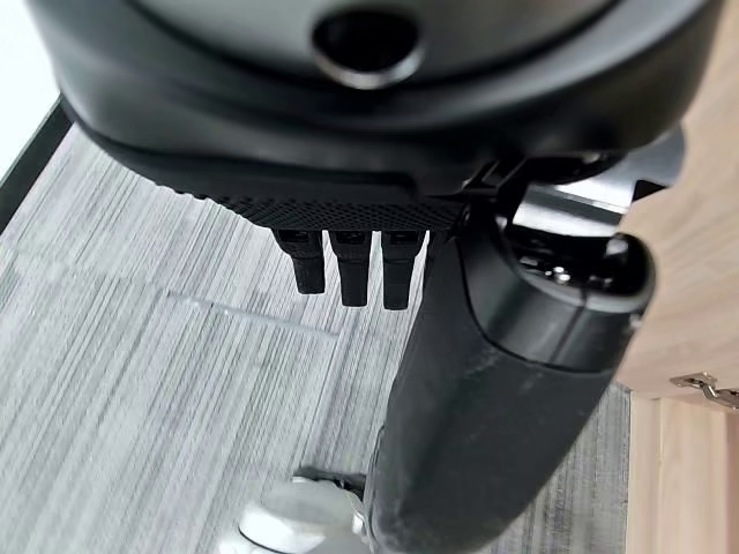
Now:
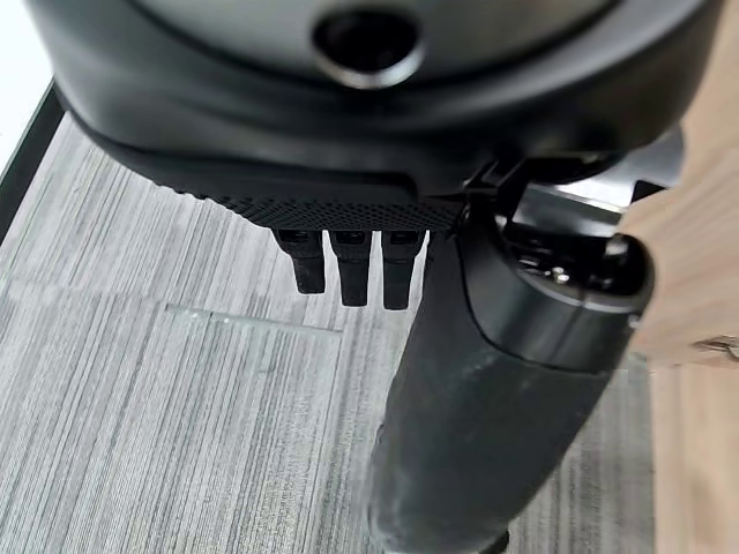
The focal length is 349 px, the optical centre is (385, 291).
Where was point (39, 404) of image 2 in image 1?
[32, 375]
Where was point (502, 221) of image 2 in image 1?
on the gripper
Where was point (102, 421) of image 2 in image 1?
[93, 398]
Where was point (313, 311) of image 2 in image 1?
[312, 311]
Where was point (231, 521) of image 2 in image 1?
[209, 507]
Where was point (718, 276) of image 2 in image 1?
[699, 316]
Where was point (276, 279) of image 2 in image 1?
[278, 278]
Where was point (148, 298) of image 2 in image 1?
[151, 284]
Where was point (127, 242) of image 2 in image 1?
[137, 226]
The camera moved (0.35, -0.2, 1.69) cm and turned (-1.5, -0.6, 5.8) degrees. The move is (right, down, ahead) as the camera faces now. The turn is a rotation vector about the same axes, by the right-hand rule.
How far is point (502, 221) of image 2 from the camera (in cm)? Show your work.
Same point in image 1: it moves with the camera, so can't triangulate
Estimated depth ≈ 6.1 cm
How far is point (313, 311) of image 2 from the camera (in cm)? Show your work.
Same point in image 1: (312, 311)
Lens distortion: small
With the camera's turn undone = (312, 311) rotated by (1.5, 0.6, -5.8) degrees = (318, 309)
Disparity in x = 318 - 313 = 5 px, too small to triangulate
Estimated depth ≈ 56.6 cm
